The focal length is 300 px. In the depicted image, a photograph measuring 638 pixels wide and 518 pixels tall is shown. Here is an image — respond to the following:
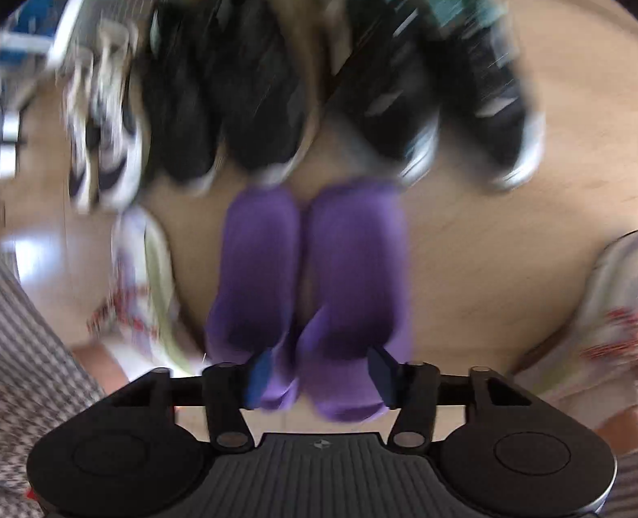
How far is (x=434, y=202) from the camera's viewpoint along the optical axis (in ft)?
0.896

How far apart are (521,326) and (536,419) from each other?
28.3 cm

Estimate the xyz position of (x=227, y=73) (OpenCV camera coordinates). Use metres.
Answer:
(-0.080, -0.162, 0.214)

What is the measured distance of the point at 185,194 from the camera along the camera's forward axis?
34.5 centimetres

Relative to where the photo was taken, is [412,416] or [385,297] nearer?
[412,416]

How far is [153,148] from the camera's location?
11.77 inches

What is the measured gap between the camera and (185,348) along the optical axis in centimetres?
36.3

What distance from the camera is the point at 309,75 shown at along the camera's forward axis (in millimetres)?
261

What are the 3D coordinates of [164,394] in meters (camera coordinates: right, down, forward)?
(-0.043, 0.037, 0.068)

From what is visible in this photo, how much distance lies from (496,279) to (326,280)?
0.584 ft

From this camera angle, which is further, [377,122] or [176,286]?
[176,286]

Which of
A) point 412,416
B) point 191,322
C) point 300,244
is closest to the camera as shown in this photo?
point 412,416

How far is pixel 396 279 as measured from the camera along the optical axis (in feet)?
0.887

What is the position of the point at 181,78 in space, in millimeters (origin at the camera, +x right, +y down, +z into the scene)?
(-129, -171, 220)

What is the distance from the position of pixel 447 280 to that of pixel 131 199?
38.0 centimetres

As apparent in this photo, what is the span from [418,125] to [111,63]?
0.367 meters

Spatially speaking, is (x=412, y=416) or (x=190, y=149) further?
(x=190, y=149)

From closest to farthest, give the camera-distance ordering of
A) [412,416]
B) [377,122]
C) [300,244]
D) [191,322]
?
1. [412,416]
2. [377,122]
3. [300,244]
4. [191,322]

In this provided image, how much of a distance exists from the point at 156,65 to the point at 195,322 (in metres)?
0.328

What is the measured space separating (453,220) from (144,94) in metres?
0.343

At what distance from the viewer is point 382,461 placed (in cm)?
4.7

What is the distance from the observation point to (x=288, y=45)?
23.7cm

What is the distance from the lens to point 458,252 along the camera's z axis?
10.86 inches
